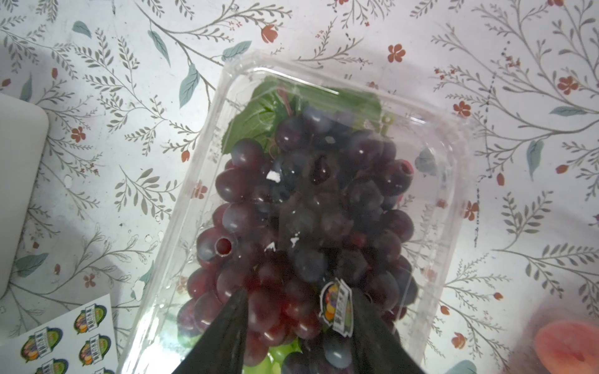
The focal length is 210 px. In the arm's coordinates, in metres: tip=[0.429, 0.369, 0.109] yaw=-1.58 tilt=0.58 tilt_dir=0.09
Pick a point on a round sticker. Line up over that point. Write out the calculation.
Round sticker: at (335, 306)
Where the gripper would land: (300, 290)
Offset right in the picture ≈ 0.018 m
Offset up in the picture ≈ -0.006 m
Picture right, in the arm's axes = (cos(yaw), sin(yaw)) = (cos(-1.58), sin(-1.58)) = (-0.009, -1.000)
Picture up, in the arm's axes = (-sin(yaw), cos(yaw)) = (1.000, -0.009)
Move = offset right * picture right + offset up * picture up = 0.018 * (-0.009, -1.000) + (-0.006) * (1.000, -0.009) = (-0.006, -0.018) m
New position = tip + move = (0.429, 0.369) + (-0.006, -0.018) = (0.423, 0.351) m
Distance to move = sqrt((-0.006)^2 + (-0.018)^2) = 0.019 m
Lined up before the move (within 0.02 m)? 0.019 < 0.02, so yes
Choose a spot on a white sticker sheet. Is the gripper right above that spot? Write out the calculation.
White sticker sheet: at (65, 336)
Where the gripper would land: (300, 290)
Offset right in the picture ≈ -0.215 m
Offset up in the picture ≈ -0.068 m
Picture right, in the arm's axes = (cos(yaw), sin(yaw)) = (cos(-1.58), sin(-1.58)) = (-0.009, -1.000)
Picture up, in the arm's axes = (-sin(yaw), cos(yaw)) = (1.000, -0.009)
Move = offset right * picture right + offset up * picture up = -0.215 * (-0.009, -1.000) + (-0.068) * (1.000, -0.009) = (-0.066, 0.216) m
New position = tip + move = (0.429, 0.369) + (-0.066, 0.216) = (0.363, 0.585) m
Distance to move = sqrt((-0.066)^2 + 0.216^2) = 0.226 m
Lined up (within 0.02 m)? 0.226 >= 0.02, so no
